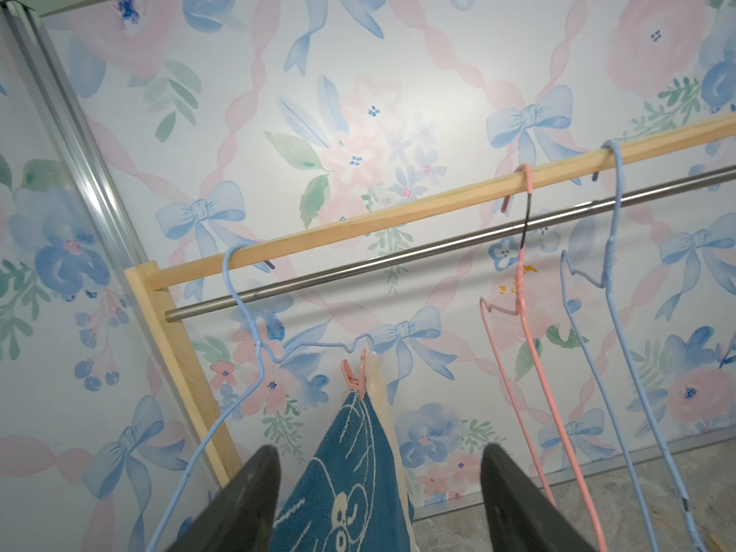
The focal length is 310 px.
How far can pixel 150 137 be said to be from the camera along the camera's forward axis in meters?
0.49

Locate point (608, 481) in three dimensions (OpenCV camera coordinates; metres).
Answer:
(0.476, 0.380, 0.582)

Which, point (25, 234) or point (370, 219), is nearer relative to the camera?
point (370, 219)

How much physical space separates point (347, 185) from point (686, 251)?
63.2 cm

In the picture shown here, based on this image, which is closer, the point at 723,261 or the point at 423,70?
the point at 423,70

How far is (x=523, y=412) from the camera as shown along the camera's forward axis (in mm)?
615

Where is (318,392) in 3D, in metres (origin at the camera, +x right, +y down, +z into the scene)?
(-0.095, 0.210, 0.598)

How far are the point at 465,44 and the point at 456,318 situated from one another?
420 mm

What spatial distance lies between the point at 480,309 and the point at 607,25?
0.46 meters

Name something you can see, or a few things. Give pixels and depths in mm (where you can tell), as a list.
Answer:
- pink clothespin [351,380]: 392 mm
- dark blue towel [343,483]: 321 mm
- blue hanger [238,305]

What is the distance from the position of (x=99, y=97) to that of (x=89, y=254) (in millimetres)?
219

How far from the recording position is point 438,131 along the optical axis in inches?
19.84

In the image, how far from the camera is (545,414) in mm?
617

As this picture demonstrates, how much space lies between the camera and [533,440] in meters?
0.63

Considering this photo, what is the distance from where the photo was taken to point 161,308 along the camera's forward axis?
10.99 inches

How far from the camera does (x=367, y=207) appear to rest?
20.83 inches

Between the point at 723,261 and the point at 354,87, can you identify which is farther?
the point at 723,261

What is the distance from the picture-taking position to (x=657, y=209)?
53.1cm
